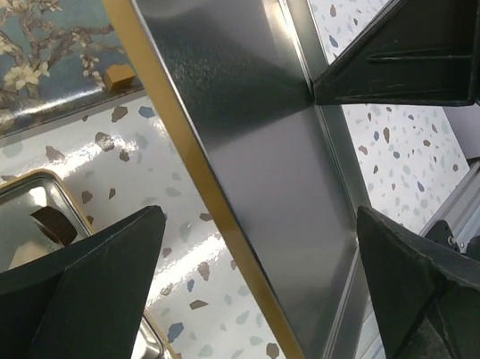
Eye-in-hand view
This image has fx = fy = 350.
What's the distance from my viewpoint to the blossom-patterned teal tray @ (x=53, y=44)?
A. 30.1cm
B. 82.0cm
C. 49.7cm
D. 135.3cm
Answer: A. 30.1cm
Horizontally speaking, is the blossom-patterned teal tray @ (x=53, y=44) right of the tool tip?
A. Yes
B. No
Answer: B. No
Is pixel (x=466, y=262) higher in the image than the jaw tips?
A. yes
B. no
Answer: B. no
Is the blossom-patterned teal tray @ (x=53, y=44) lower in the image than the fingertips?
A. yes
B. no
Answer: B. no
